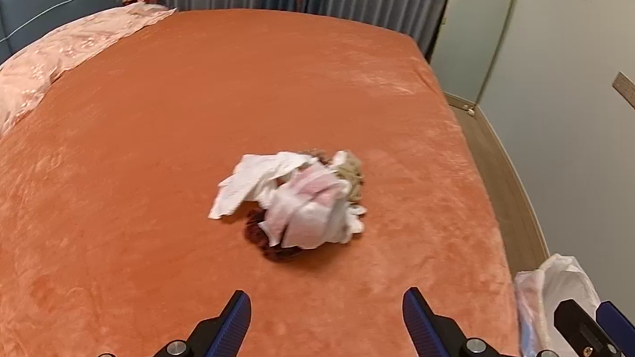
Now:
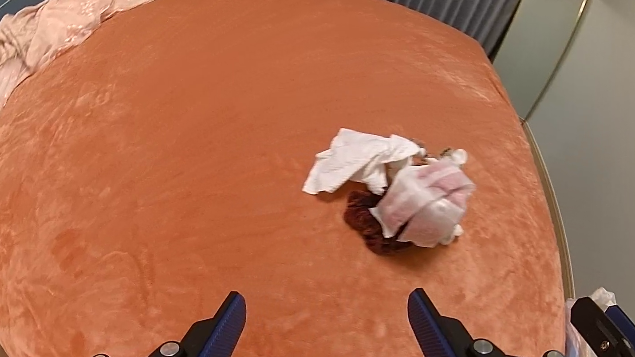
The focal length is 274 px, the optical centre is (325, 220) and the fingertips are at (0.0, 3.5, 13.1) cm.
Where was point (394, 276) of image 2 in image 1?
[291, 280]
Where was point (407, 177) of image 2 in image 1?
[282, 189]
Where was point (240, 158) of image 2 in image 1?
[161, 198]
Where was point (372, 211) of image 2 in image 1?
[261, 225]
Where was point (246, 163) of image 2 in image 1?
[165, 201]
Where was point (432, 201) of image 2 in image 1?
[300, 206]
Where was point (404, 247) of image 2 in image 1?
[297, 252]
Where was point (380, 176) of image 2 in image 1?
[270, 192]
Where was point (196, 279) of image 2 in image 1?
[131, 301]
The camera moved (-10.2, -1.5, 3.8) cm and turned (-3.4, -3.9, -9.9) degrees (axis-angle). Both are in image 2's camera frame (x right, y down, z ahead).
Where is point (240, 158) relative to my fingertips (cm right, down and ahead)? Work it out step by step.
Match in image 1: (161, 198)
Lens distortion: too large to triangulate
Depth ≈ 32.4 cm
Right of the camera ≈ -10.5 cm
Down from the camera ≈ -7.7 cm
From the fingertips = (right, down, depth) - fingertips = (-10.5, -7.7, 32.4) - (0.0, 3.5, 13.1) = (-10.5, -11.2, 19.3) cm
Between the fingers? no
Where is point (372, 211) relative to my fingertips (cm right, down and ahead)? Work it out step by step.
Match in image 1: (261, 225)
Lens distortion: small
Corrected for the turn = (261, 225) rotated by (3.4, 3.9, 9.9) degrees = (282, 199)
Parallax in x = 282 - 372 = -90 px
Pixels from centre = 282 - 325 = -43 px
Depth = (focal length × move right - pixels from centre × move ahead) / parallax = (274 × (-10.2) - (-43) × 3.8) / (-90) = (-2794.8 - (-163.4)) / (-90) = -2631.4 / (-90) = 29.2 cm
Right of the camera = (x - centre x) × depth / focal length = (372 - 325) × 29.2 / 274 = 5.0 cm
Down from the camera = (y - centre y) × depth / focal length = (211 - 220) × 29.2 / 274 = -1.0 cm
From the fingertips = (right, down, depth) - fingertips = (5.0, -1.0, 29.2) - (0.0, 3.5, 13.1) = (5.0, -4.5, 16.1) cm
Between the fingers? no
